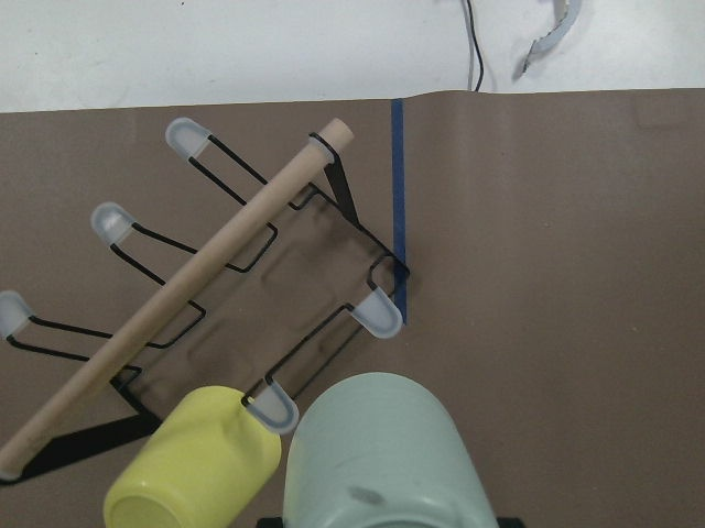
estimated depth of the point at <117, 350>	243 mm
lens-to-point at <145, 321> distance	242 mm
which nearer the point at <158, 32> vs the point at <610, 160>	the point at <610, 160>
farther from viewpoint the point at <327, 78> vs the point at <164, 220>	the point at <327, 78>
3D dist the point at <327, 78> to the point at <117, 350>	400 mm
